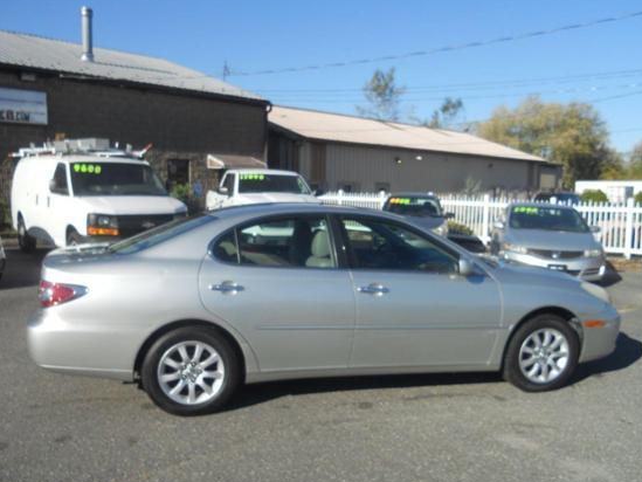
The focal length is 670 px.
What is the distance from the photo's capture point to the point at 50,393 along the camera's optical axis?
5203 millimetres

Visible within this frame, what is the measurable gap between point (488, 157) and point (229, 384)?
38162 mm

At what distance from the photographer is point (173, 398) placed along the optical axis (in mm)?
4680

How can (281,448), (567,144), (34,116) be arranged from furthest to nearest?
(567,144), (34,116), (281,448)

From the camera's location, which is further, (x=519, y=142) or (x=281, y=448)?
(x=519, y=142)

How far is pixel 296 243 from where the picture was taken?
200 inches

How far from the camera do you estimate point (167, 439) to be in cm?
436

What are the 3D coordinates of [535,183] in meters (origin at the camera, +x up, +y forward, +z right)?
(4.10, 47.74, 15.18)

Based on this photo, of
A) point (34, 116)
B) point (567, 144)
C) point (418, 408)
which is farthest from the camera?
point (567, 144)

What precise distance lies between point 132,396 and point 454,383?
103 inches

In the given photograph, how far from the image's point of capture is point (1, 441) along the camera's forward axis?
4280 millimetres

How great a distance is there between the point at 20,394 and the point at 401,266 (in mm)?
3118

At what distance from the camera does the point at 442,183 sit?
3764cm

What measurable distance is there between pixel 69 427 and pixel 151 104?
1979 cm

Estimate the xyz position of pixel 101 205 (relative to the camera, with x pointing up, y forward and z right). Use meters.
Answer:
(0.58, 10.87, -3.57)

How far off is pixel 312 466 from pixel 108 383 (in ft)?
7.39

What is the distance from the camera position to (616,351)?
686 centimetres

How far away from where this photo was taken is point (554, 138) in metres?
65.3

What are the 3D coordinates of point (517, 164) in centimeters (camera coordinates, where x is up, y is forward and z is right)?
(514, 4519, 1318)

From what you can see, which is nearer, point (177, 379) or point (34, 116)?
point (177, 379)

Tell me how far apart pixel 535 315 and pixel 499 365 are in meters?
0.50

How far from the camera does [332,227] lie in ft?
16.8
